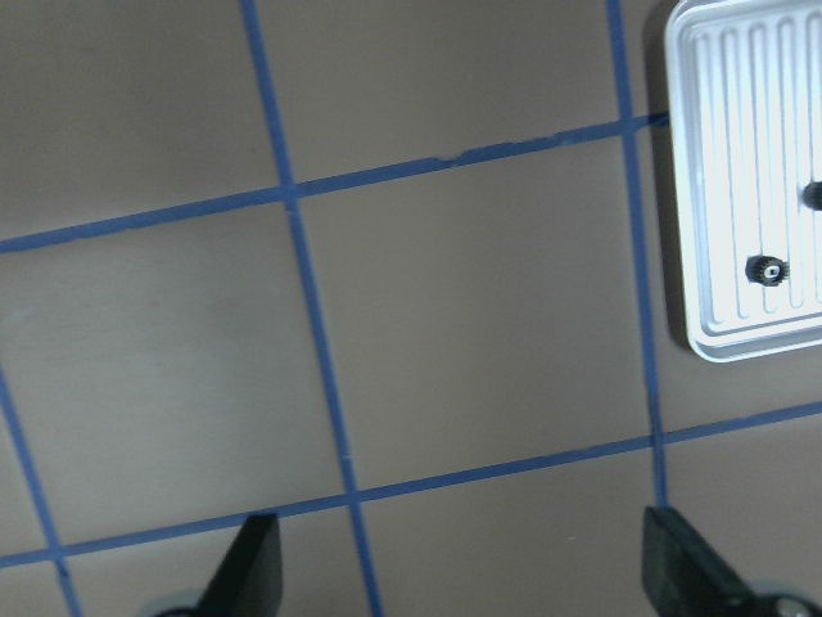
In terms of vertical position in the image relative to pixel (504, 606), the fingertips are further up.
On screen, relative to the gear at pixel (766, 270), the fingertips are lower.
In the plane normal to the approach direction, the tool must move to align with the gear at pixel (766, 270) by 24 centimetres right and 5 centimetres up.
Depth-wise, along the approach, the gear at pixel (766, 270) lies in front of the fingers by 28 centimetres.
